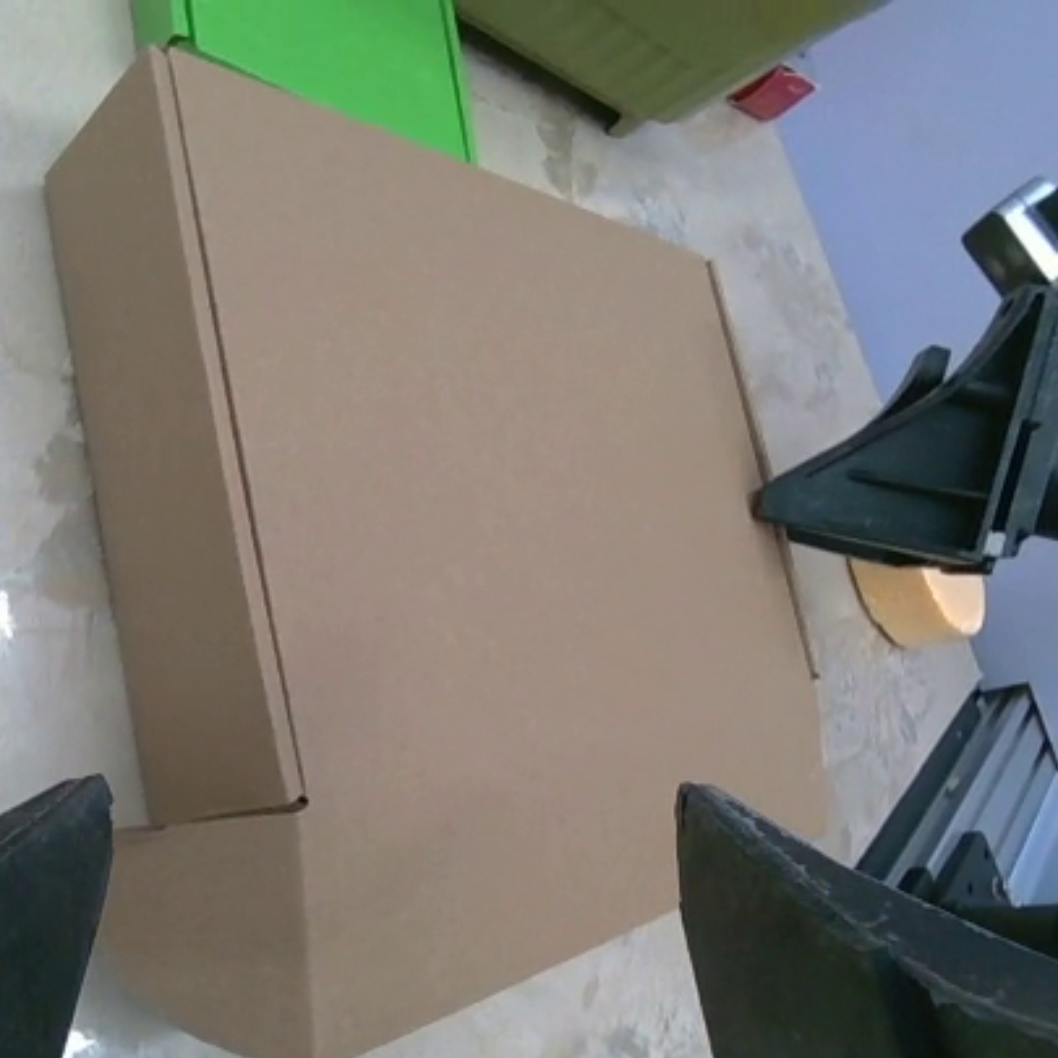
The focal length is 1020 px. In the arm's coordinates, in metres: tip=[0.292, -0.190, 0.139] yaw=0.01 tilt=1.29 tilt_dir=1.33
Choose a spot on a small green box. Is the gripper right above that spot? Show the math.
Small green box: pixel (372, 58)
Spot straight below the gripper: (43, 881)
Offset right in the image ~ 0.064 m
Offset up in the image ~ 0.285 m
Image right, in the arm's axes = (cos(yaw), sin(yaw)) = (cos(0.01), sin(0.01)) = (1.000, 0.010)
Image up, in the arm's axes = (-sin(yaw), cos(yaw)) = (-0.010, 1.000)
Move = offset right * image right + offset up * image up = 0.064 * (1.000, 0.010) + 0.285 * (-0.010, 1.000) = (0.061, 0.286) m
Target = tip + move = (0.292, -0.190) + (0.061, 0.286) = (0.353, 0.096) m
Length of the move = sqrt(0.061**2 + 0.286**2) = 0.292 m
Lined up (within 0.02 m)? 0.292 >= 0.02, so no
